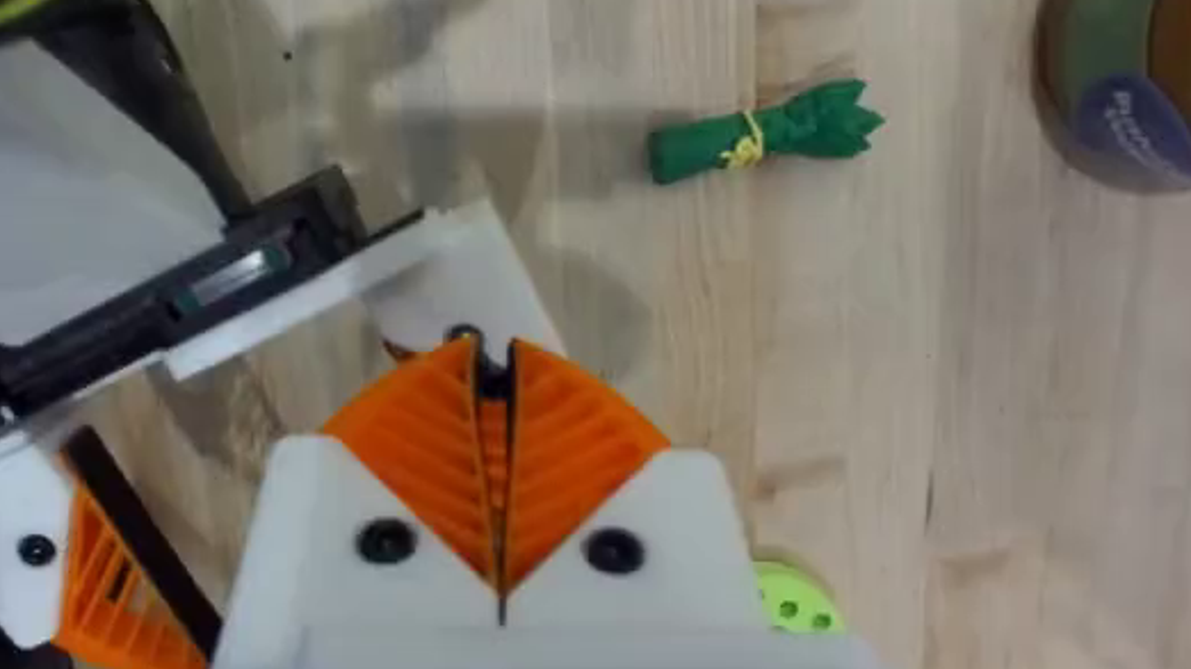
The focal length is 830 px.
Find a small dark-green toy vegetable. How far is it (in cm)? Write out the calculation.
Pixel: (770, 133)
Endpoints: (649, 169), (874, 110)
Span in pixels = √((874 − 649)² + (169 − 110)²) = 233 px
Actual span ≈ 9.8 cm
Distance = focal length × actual span ÷ span in pixels = 830 × 9.8 ÷ 233 = 34.9 cm
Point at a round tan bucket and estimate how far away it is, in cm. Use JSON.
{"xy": [1128, 44], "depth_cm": 32.0}
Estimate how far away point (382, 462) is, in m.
0.159
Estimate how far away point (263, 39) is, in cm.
36.7
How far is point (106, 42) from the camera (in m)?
0.194
